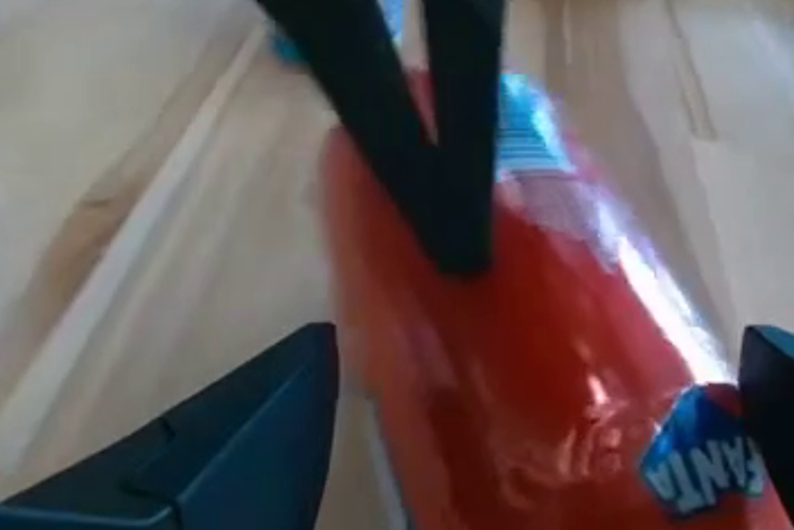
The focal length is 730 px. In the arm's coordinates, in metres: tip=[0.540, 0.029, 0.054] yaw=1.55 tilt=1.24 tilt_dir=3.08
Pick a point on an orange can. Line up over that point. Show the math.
Orange can: pixel (587, 510)
Spot straight below the gripper: (558, 353)
Offset right in the image ≈ 0.003 m
Offset up in the image ≈ -0.022 m
Image right, in the arm's axes = (cos(yaw), sin(yaw)) = (cos(1.55), sin(1.55)) = (0.021, 1.000)
Image up, in the arm's axes = (-sin(yaw), cos(yaw)) = (-1.000, 0.021)
Move = offset right × image right + offset up × image up = 0.003 × (0.021, 1.000) + (-0.022) × (-1.000, 0.021) = (0.022, 0.003) m
Target = tip + move = (0.540, 0.029) + (0.022, 0.003) = (0.562, 0.032) m
Length of the move = √(0.022² + 0.003²) = 0.022 m
Lined up to begin with (within 0.02 m)? 0.022 ≥ 0.02, so no
